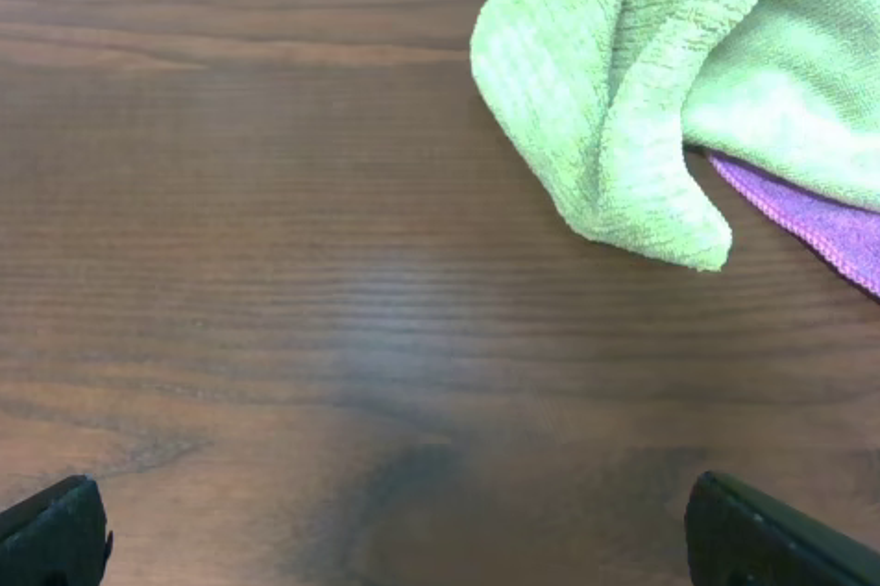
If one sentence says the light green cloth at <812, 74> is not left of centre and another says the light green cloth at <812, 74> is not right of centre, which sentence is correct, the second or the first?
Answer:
the first
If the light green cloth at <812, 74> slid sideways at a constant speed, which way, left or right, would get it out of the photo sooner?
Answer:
right
